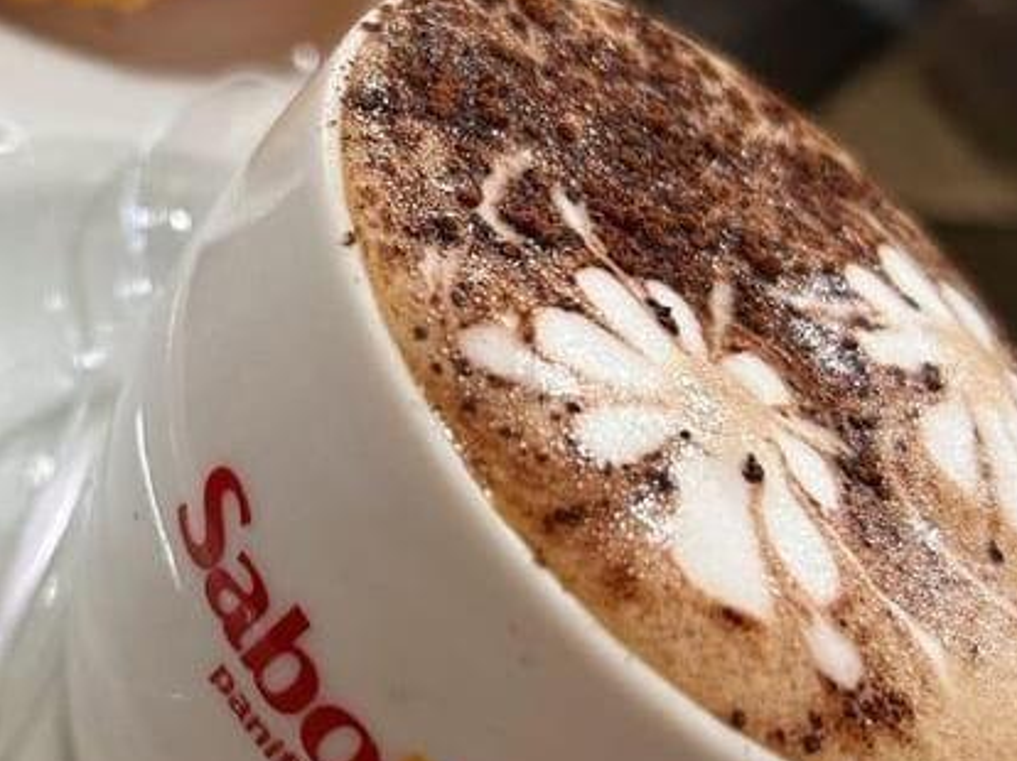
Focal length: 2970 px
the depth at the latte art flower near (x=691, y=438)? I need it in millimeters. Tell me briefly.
The latte art flower near (x=691, y=438) has a depth from the camera of 252 mm.

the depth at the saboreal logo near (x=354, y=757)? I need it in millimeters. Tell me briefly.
The saboreal logo near (x=354, y=757) has a depth from the camera of 252 mm.

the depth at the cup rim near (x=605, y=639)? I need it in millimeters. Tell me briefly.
The cup rim near (x=605, y=639) has a depth from the camera of 239 mm.

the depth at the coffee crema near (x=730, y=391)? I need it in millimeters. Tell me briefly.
The coffee crema near (x=730, y=391) has a depth from the camera of 258 mm.

